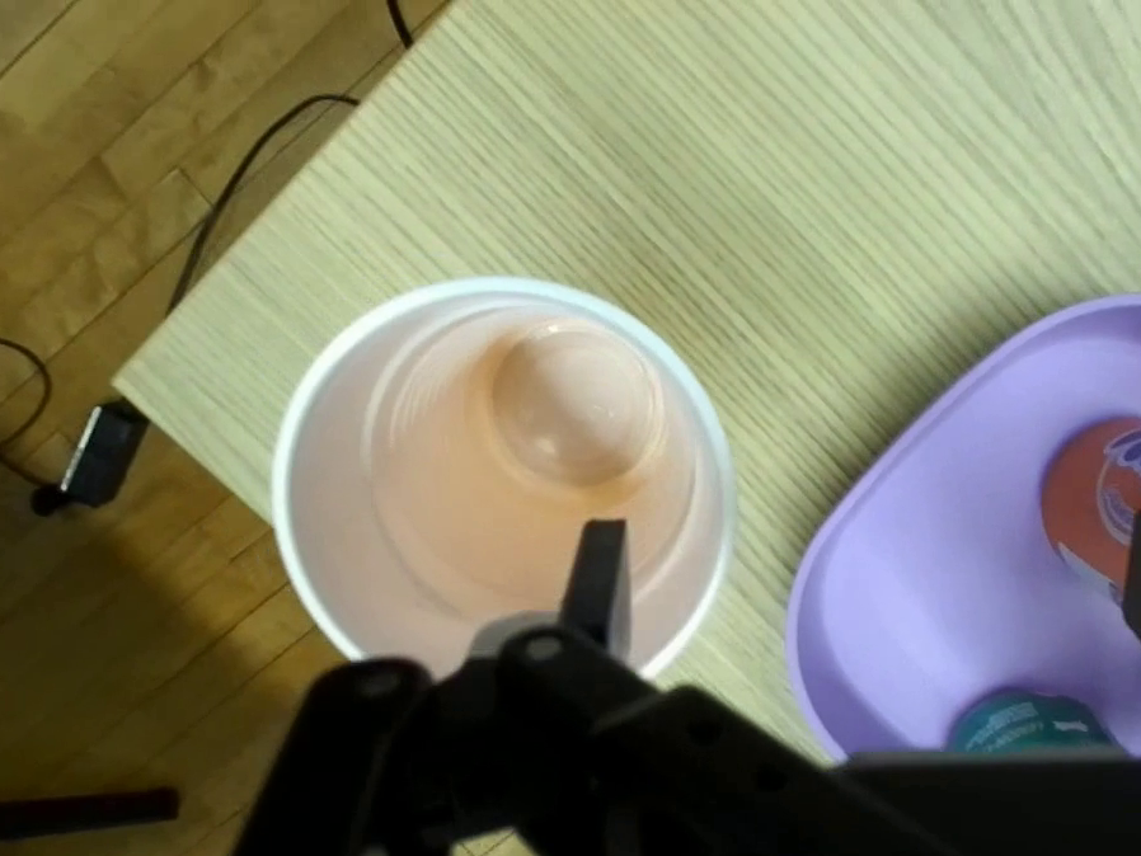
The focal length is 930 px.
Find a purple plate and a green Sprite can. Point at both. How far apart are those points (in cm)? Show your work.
Purple plate: pixel (942, 614), depth ≈ 31.6 cm
Green Sprite can: pixel (1020, 722), depth ≈ 31.3 cm
Offset across the image ≈ 4.4 cm
Depth offset = 31.6 − 31.3 = 0.3 cm
Distance = √(offset across the image² + depth offset²) = √(4.4² + 0.3²) = 4.4 cm
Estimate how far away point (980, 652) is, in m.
0.32
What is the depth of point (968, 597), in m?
0.32
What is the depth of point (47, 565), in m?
1.07
